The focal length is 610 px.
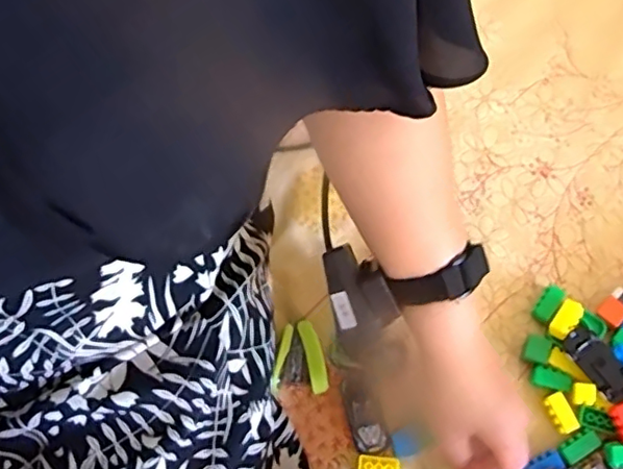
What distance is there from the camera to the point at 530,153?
0.582 metres

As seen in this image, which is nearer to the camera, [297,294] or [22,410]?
[22,410]

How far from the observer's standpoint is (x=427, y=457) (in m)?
0.481

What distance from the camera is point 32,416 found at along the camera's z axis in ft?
1.293

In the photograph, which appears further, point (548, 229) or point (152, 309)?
point (548, 229)

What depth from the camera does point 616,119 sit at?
1.915ft

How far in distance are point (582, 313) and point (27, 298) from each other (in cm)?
42.2

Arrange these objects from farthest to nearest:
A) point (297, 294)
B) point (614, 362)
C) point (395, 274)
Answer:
1. point (297, 294)
2. point (614, 362)
3. point (395, 274)

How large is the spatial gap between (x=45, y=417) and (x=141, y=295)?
94 mm

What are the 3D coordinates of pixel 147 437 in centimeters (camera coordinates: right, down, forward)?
(-10.3, 12.8, 40.2)

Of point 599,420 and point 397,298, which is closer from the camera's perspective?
point 397,298

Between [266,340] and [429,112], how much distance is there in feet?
0.800

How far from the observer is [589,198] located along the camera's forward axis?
569 mm

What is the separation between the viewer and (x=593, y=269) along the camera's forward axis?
0.547 meters

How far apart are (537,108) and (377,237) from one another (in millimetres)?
308

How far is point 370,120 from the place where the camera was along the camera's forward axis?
0.337 meters

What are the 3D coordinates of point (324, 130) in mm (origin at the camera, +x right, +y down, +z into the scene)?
(8, -61, 361)

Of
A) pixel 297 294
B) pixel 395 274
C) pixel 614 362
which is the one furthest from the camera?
pixel 297 294

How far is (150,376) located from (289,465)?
0.154m

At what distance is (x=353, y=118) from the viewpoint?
341 millimetres

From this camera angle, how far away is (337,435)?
1.689 feet

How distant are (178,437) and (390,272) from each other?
17.0 cm

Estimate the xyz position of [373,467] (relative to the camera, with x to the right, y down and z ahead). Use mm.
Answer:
(50, 187, 494)
